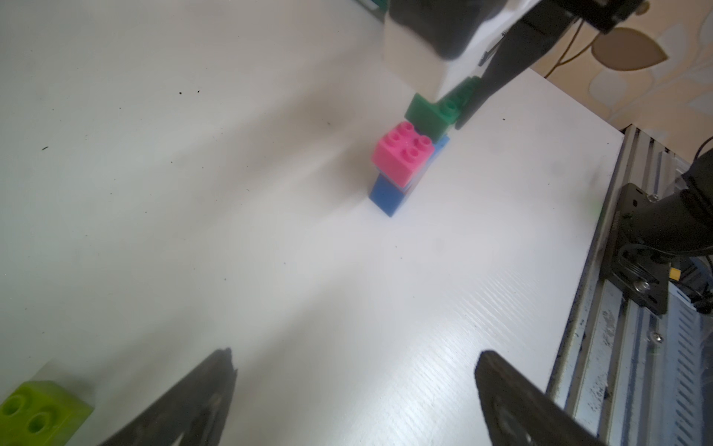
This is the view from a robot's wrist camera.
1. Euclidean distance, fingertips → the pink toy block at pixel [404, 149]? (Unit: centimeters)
12.6
